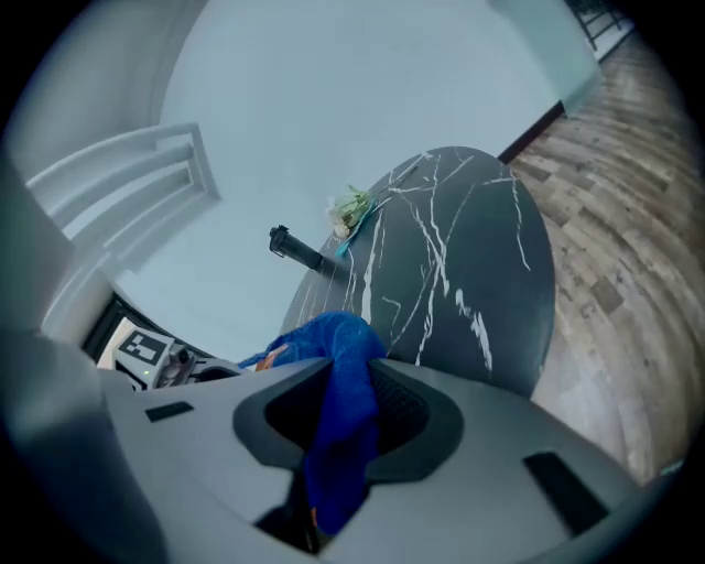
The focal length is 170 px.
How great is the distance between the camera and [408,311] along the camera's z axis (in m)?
0.160

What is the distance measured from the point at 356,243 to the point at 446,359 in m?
0.324

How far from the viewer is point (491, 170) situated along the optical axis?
0.137m

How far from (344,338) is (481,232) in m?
0.148

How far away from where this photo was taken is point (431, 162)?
0.269m

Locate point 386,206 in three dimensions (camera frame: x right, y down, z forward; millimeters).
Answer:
(75, -163, 352)

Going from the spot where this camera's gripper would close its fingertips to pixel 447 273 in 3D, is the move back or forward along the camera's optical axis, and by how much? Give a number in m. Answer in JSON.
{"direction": "forward", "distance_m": 0.034}

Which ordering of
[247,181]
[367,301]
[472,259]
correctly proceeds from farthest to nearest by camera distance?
[247,181] → [367,301] → [472,259]

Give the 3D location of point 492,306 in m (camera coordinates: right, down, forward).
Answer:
(0.096, 0.019, 0.094)

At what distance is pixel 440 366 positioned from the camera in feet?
0.344

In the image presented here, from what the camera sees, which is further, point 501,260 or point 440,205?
point 440,205

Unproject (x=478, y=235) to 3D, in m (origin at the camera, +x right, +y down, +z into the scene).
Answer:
(0.115, -0.040, 0.128)

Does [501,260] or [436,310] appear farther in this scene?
[436,310]

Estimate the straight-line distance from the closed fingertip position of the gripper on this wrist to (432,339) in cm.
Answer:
7.3

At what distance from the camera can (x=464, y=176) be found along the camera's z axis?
0.174m

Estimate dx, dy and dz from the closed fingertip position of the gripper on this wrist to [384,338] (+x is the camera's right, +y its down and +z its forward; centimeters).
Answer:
(4.1, 1.0, 6.0)

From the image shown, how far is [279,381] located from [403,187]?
0.379 meters

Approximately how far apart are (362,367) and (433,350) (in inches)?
2.36

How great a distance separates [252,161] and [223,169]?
0.331 meters

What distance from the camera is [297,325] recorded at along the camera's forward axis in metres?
0.468

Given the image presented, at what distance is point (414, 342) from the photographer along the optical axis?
0.135 m

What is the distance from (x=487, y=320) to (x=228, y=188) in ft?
5.594

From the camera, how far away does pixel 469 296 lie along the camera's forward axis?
0.368 feet

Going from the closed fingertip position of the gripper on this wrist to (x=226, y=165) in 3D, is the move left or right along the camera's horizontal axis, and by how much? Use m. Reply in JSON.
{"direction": "left", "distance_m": 0.977}

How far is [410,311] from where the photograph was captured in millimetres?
158

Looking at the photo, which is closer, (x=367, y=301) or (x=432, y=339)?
(x=432, y=339)

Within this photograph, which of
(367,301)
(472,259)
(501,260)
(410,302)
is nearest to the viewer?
(501,260)
